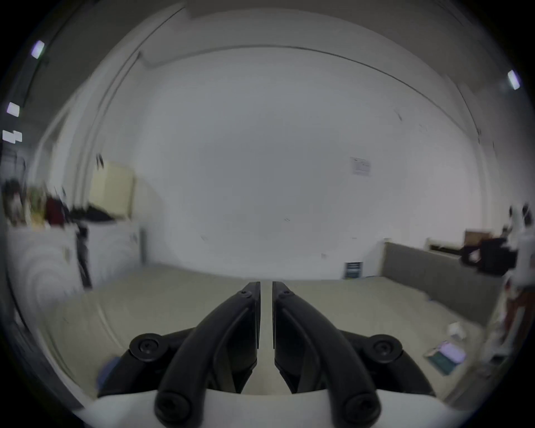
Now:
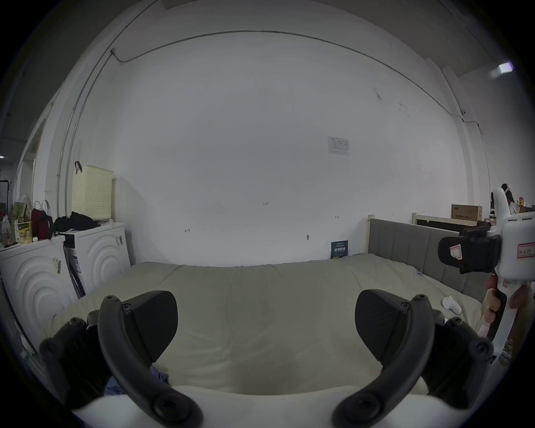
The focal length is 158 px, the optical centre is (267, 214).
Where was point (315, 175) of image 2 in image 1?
[337, 195]
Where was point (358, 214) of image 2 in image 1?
[374, 236]
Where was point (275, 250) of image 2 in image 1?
[290, 265]
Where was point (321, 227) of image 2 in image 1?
[338, 247]
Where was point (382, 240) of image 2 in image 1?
[395, 264]
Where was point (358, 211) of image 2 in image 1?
[374, 234]
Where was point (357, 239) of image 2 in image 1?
[371, 261]
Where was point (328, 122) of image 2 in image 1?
[352, 143]
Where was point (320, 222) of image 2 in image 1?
[337, 242]
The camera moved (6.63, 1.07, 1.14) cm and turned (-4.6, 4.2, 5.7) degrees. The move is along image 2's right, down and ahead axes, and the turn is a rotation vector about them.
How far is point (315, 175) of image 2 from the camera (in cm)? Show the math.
Same point in image 1: (337, 195)
Lens distortion: small
Corrected for the turn = (337, 195) rotated by (4.6, -4.2, -5.7) degrees = (322, 176)
Disparity in x = 322 - 315 = 7 px, too small to triangulate
Estimated depth ≈ 124.7 cm
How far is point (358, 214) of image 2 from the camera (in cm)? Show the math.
Same point in image 1: (374, 236)
Lens distortion: too large to triangulate
Estimated depth ≈ 130.9 cm
